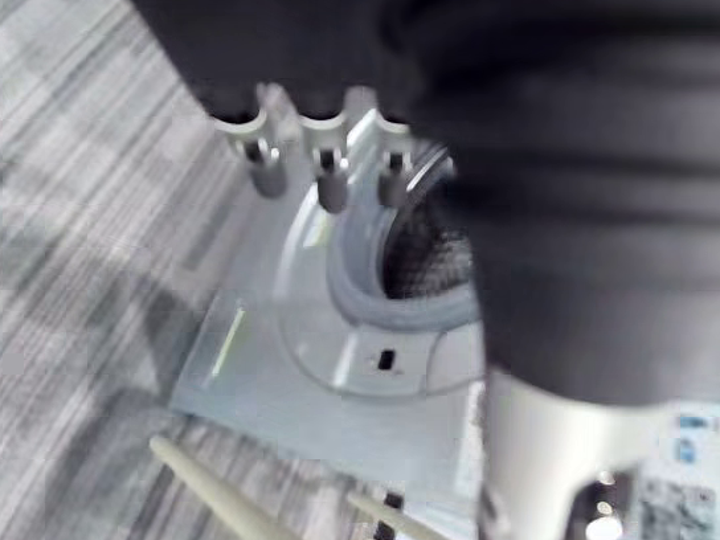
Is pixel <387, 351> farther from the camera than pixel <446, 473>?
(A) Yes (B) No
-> A
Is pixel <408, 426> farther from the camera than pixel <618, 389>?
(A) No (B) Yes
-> B
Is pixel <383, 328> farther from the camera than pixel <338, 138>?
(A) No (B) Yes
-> B
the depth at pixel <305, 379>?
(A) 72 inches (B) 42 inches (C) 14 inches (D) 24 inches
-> C
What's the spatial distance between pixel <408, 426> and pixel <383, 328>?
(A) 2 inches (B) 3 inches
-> B
